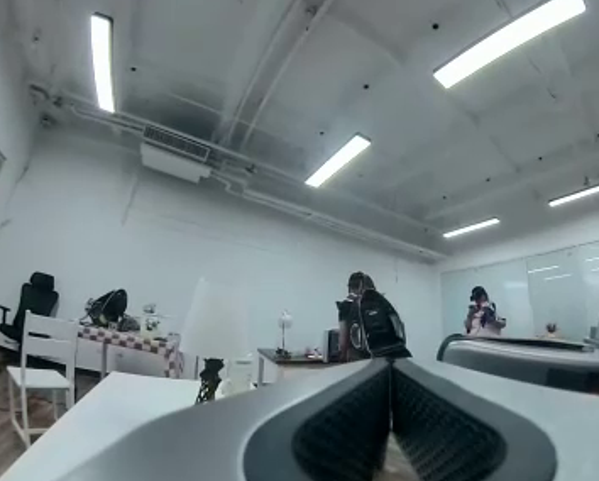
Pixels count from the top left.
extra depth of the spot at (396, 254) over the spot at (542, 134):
266 centimetres
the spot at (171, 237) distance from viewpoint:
354 centimetres
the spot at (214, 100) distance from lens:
292 centimetres
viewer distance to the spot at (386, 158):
356 centimetres
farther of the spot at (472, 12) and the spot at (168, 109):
the spot at (168, 109)
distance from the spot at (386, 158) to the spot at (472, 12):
232 centimetres
